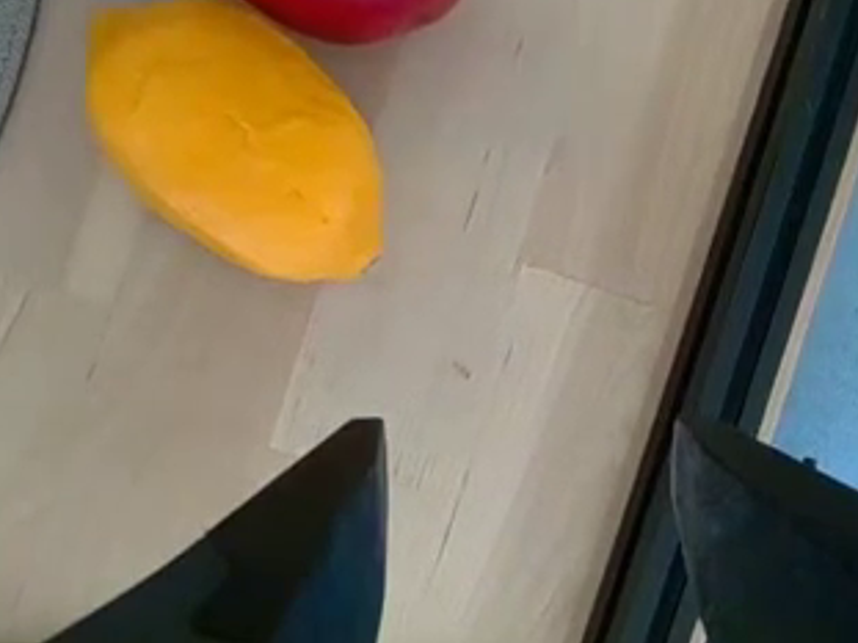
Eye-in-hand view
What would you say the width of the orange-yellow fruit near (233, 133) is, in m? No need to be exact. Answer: Around 0.05 m, I'd say.
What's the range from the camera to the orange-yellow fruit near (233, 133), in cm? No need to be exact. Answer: Depth: 19 cm.
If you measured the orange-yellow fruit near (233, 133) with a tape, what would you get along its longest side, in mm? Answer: Best guess, 78 mm.
